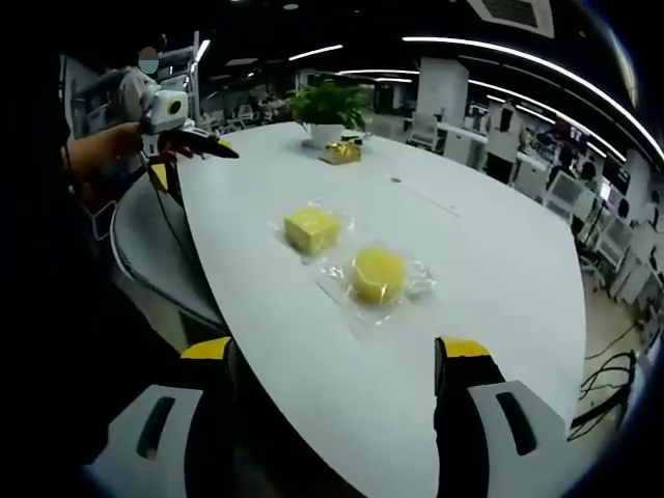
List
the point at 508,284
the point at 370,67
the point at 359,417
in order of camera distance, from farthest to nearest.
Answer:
the point at 370,67 > the point at 508,284 > the point at 359,417

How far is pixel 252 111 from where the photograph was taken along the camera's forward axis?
4.28 m

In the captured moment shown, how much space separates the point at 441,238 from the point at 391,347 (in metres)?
0.28

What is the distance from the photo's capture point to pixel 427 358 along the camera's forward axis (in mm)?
230

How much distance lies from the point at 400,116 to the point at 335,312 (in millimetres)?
5841

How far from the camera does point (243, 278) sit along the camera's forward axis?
335 millimetres

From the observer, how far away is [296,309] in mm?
293

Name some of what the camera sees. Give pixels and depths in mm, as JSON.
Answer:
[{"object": "round block", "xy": [378, 274], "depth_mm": 299}, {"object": "white pot", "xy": [325, 135], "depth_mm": 859}, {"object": "worktop", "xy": [488, 239], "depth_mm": 430}, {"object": "small gold-wrapped packet", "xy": [342, 151], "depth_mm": 753}, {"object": "square block", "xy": [311, 228], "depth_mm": 374}]

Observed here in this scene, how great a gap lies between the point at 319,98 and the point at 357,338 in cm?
89.2

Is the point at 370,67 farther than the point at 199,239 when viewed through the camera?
Yes

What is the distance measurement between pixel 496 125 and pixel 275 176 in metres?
2.56

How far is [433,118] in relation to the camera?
2597 millimetres

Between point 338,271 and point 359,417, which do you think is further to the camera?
point 338,271

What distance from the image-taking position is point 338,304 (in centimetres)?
30.1

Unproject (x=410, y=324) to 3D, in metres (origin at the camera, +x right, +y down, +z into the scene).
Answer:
(0.104, 0.106, 0.272)

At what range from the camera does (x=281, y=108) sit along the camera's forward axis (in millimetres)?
4374

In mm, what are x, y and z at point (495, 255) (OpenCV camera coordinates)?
(352, 20, 383)

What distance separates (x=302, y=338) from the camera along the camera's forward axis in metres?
0.26
